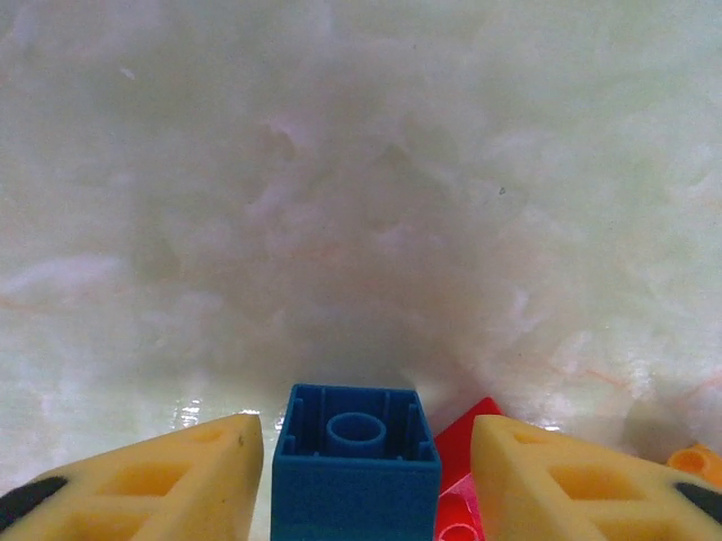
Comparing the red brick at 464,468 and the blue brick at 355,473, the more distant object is the red brick.
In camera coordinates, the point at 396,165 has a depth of 10 centimetres.
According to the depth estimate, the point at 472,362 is 11 centimetres from the camera.
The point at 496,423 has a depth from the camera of 8 centimetres.
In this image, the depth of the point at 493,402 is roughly 11 centimetres.
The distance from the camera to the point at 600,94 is 10 centimetres.
